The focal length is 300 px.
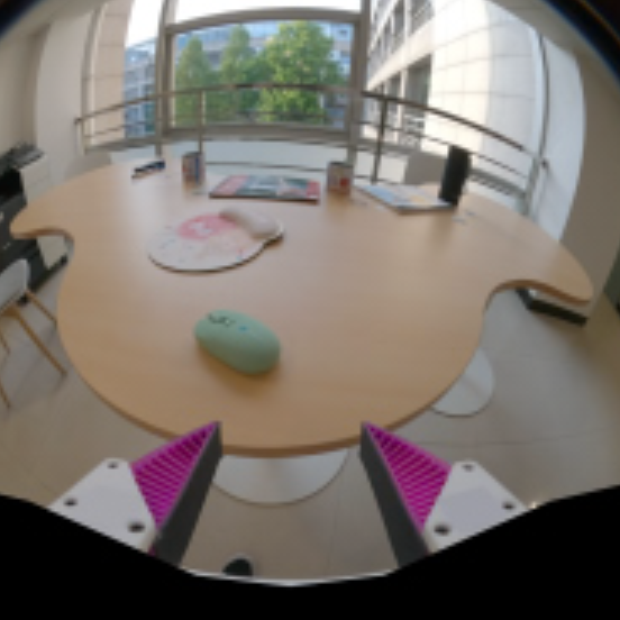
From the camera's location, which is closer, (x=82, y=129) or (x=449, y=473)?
(x=449, y=473)

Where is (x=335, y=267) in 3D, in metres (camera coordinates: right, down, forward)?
(0.040, -0.067, 0.463)

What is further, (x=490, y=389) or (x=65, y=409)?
(x=490, y=389)

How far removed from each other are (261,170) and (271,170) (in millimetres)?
78

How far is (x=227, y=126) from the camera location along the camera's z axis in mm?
1850

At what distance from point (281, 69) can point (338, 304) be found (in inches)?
80.01

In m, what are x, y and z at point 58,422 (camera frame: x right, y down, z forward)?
(-1.063, 0.478, 0.829)

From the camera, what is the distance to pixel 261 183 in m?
0.758

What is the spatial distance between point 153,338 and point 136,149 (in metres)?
2.574

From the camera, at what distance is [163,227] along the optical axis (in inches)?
20.56

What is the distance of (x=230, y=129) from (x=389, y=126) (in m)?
1.156

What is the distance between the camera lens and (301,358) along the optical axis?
0.316 meters

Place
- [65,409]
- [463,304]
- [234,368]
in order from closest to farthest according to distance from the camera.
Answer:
1. [234,368]
2. [463,304]
3. [65,409]

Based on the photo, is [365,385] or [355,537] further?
[355,537]

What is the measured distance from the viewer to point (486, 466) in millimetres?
922

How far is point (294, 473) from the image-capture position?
2.910 feet

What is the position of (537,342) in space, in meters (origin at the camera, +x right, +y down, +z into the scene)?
(1.591, 0.203, 1.569)

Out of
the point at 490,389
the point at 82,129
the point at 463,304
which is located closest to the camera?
the point at 463,304

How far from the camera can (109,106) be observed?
1648 millimetres

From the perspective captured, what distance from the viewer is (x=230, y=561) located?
61.2cm

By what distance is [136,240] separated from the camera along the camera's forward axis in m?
0.484

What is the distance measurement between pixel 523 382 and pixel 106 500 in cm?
180.1

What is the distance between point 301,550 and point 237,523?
0.731ft
